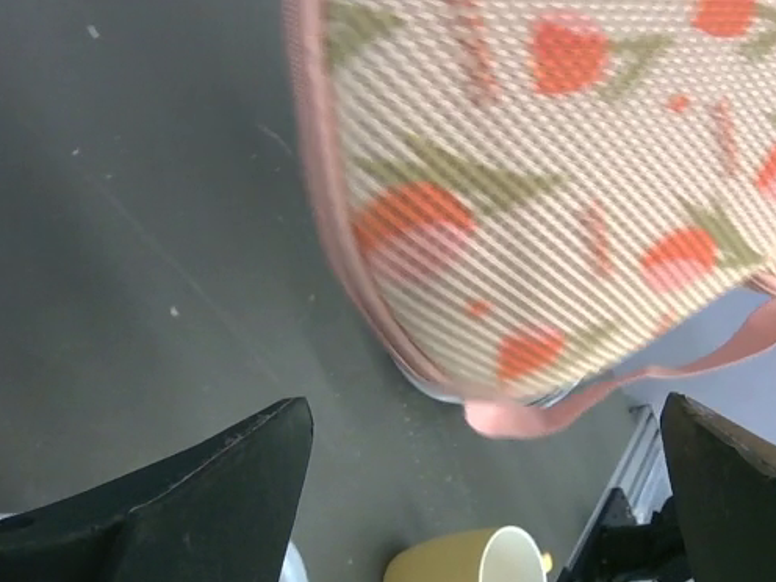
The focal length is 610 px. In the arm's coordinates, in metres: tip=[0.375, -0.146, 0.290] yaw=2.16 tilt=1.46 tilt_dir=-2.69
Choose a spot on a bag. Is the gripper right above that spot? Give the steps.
Bag: pixel (596, 144)
Going straight down, the gripper lands at: (61, 543)
Gap right in the image ≈ -0.005 m, ignoring height (the point only appears right of the landing spot because of the viewpoint)
Gap up in the image ≈ 0.060 m
Image right, in the arm's axes = (cos(yaw), sin(yaw)) = (cos(2.16), sin(2.16)) = (-0.556, 0.831)
Image up, in the arm's axes = (-sin(yaw), cos(yaw)) = (-0.831, -0.556)
Move = gap right · image right + gap up · image up = -0.005 · (-0.556, 0.831) + 0.060 · (-0.831, -0.556) = (-0.047, -0.038) m
Goal = tip + move = (0.375, -0.146) + (-0.047, -0.038) = (0.328, -0.184) m
Length of the move = √((-0.047)² + (-0.038)²) = 0.060 m
Lined up (within 0.02 m)? 0.060 ≥ 0.02, so no
